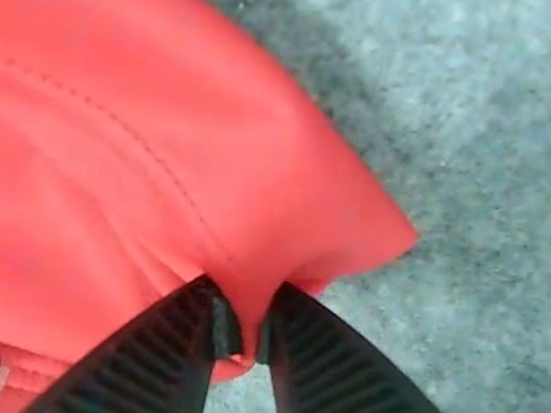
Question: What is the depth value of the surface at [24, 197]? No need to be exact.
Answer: approximately 13cm

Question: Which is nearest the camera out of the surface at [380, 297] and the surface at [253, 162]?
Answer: the surface at [253, 162]

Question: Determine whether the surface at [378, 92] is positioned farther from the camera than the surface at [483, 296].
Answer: nope

